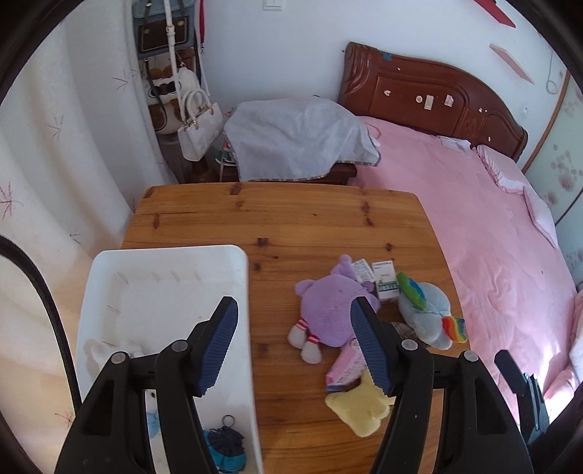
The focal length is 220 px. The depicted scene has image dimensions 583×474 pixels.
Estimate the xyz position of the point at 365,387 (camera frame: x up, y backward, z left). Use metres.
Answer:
(-0.172, -0.217, -0.090)

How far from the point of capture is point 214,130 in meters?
0.687

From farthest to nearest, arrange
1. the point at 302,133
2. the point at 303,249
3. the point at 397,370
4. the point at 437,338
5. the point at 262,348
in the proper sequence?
the point at 302,133, the point at 303,249, the point at 262,348, the point at 437,338, the point at 397,370

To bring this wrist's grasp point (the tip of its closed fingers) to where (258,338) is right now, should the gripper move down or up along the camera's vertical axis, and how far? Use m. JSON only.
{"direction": "down", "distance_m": 0.098}

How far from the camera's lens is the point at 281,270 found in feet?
1.160

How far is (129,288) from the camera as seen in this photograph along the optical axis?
11.44 inches

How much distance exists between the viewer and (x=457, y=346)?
0.286 metres

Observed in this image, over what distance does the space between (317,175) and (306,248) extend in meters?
0.397

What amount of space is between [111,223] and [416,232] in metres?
0.621

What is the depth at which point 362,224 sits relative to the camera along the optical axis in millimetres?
427

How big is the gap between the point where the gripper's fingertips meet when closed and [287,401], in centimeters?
20.9

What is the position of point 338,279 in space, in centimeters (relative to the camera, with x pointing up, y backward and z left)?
(-4.6, -27.7, -6.0)

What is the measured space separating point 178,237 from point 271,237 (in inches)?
6.65

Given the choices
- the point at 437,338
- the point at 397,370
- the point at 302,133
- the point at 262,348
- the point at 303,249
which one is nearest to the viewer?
the point at 397,370

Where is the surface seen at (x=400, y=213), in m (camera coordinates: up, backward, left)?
(0.067, -0.457, -0.246)

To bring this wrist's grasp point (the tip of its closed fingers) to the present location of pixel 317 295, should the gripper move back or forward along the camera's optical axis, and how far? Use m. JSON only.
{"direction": "forward", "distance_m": 0.140}

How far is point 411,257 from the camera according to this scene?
391mm

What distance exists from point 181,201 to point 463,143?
5.108 feet

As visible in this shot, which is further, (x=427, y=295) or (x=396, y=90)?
(x=396, y=90)

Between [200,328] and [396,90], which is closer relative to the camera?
[200,328]

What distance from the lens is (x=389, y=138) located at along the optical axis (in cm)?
79.9

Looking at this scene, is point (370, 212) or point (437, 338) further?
point (370, 212)

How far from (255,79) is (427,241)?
2.837 ft

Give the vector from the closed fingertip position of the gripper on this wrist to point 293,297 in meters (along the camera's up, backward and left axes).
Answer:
(-0.046, -0.200, -0.005)

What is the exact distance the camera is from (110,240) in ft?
1.078

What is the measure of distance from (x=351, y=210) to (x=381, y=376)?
405 millimetres

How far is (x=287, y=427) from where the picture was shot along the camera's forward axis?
22.1cm
